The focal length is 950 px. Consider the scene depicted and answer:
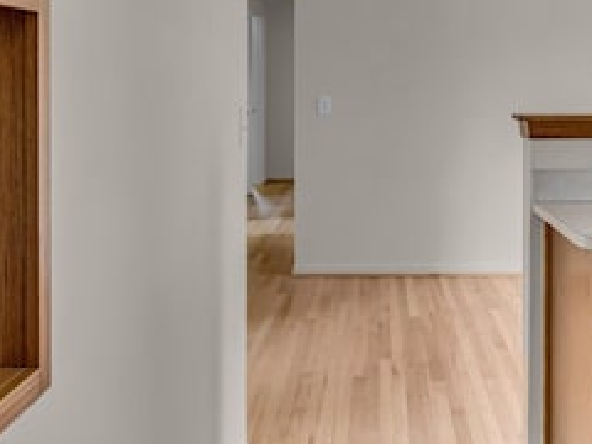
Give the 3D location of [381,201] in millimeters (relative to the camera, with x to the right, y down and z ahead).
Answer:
(557, -141, 6153)

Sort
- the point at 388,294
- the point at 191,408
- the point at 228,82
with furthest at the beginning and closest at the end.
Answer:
the point at 388,294 > the point at 228,82 > the point at 191,408

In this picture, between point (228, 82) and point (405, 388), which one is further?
point (405, 388)

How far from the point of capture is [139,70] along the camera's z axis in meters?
1.76

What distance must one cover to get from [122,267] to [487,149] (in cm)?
467

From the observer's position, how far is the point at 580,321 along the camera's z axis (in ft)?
8.15

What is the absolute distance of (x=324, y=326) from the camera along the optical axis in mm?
4943

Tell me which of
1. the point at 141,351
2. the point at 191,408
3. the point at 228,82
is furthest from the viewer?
the point at 228,82

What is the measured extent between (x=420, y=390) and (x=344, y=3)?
9.68 ft

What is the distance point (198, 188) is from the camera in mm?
2331

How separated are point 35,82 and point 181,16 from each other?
3.12 feet

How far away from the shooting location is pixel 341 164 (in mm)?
6150

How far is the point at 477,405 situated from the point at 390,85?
2.80 m

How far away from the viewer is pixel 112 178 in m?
1.61

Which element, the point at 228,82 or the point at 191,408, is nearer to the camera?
the point at 191,408

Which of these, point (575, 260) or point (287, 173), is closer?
point (575, 260)

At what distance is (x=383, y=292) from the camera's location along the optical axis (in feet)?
18.8

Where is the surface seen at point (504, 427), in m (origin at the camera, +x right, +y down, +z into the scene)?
(0.76, 0.74, 3.49)

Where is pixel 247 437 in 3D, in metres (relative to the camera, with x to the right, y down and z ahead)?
(-0.16, 0.74, 3.43)

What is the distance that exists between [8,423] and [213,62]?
1508 mm

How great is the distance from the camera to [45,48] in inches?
48.3

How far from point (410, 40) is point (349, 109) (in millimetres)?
599

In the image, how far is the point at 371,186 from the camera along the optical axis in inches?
242
